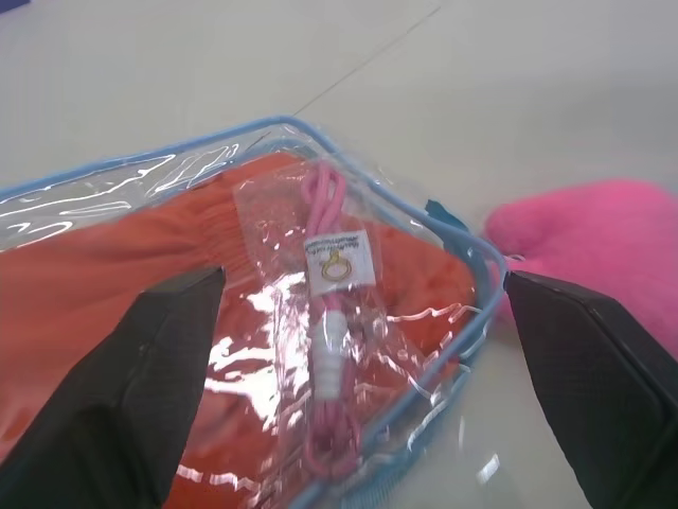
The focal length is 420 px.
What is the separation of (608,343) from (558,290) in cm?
1.7

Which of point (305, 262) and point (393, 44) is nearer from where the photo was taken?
point (305, 262)

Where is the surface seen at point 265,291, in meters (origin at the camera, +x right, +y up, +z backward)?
(-0.029, -0.014, -0.165)

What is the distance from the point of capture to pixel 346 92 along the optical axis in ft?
1.13

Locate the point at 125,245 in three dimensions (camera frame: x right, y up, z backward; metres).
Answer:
(-0.092, 0.005, -0.179)

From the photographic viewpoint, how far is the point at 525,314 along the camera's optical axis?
92 mm

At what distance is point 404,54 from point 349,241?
0.930 feet

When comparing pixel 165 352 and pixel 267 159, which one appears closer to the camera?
pixel 165 352

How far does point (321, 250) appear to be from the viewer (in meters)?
0.17

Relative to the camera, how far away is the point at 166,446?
6.6 centimetres

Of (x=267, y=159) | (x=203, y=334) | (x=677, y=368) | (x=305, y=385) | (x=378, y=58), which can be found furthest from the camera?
(x=378, y=58)

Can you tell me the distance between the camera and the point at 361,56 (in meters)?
0.38

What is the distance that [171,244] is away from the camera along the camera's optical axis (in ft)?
0.59

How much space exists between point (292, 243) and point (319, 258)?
0.02 metres

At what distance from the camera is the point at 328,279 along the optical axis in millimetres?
162

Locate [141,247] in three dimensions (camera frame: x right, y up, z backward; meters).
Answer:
(-0.085, 0.004, -0.179)

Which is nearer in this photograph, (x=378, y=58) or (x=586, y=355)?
(x=586, y=355)

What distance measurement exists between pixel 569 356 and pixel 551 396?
0.036ft

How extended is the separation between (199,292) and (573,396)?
74 millimetres

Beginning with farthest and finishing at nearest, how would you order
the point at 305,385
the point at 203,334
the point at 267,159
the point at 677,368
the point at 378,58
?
the point at 378,58 > the point at 267,159 > the point at 305,385 > the point at 203,334 > the point at 677,368

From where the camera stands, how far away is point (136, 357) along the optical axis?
6.1 centimetres

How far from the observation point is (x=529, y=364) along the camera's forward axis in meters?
0.09
